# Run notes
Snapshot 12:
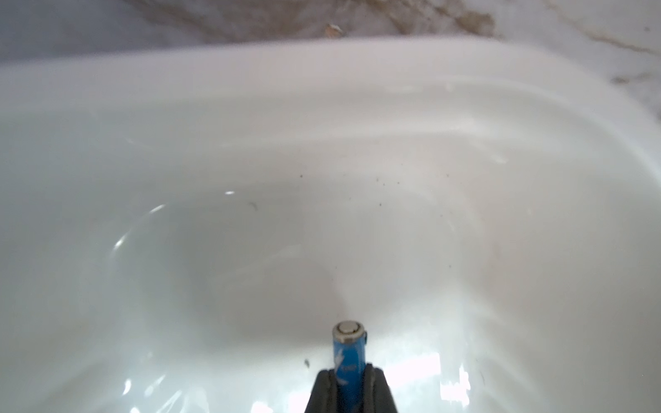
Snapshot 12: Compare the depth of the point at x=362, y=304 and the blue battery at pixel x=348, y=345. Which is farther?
point at x=362, y=304

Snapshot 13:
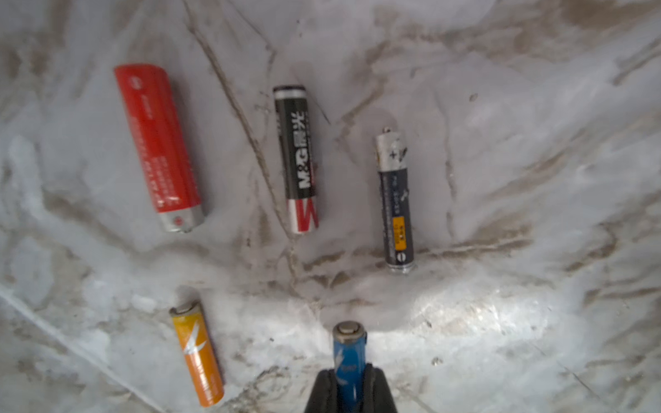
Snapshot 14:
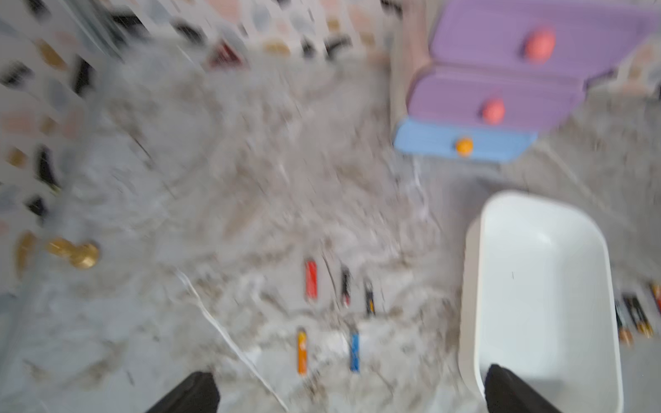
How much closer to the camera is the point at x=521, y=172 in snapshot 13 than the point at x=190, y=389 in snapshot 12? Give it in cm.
2.1

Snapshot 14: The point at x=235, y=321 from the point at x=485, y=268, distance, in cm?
33.5

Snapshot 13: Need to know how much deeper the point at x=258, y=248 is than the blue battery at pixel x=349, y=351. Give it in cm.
2.5

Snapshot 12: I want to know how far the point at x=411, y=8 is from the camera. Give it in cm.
9.8

